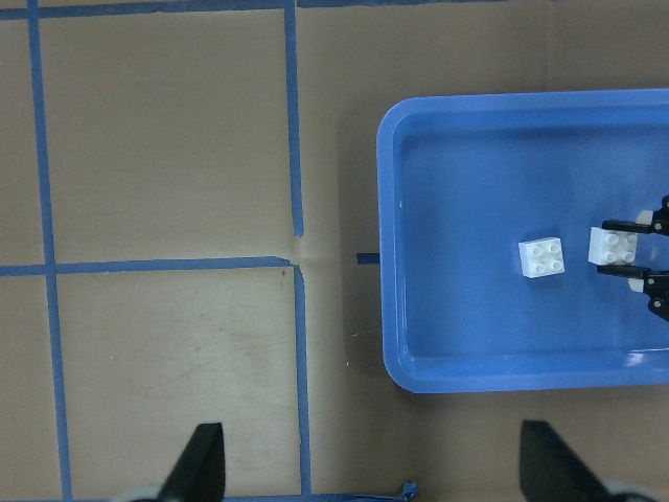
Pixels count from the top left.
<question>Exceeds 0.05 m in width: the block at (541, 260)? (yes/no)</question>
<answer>No.</answer>
